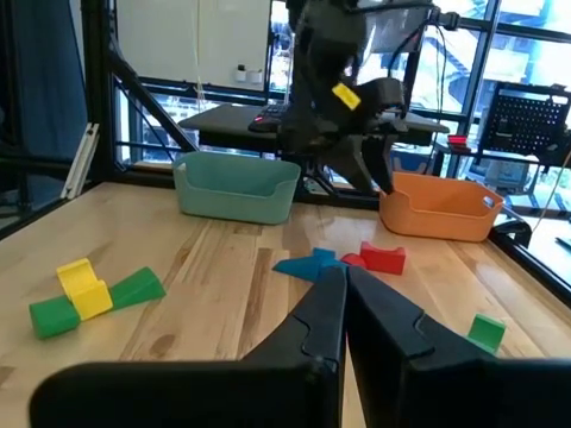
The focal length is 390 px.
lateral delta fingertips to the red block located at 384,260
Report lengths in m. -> 0.085 metres right, roughly.
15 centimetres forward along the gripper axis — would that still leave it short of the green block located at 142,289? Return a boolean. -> true
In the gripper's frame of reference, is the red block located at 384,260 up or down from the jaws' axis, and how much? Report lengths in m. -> Go 0.181 metres down.
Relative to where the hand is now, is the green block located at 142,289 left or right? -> Should be left.
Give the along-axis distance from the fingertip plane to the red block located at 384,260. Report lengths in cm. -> 36.6 centimetres in the pointing direction.
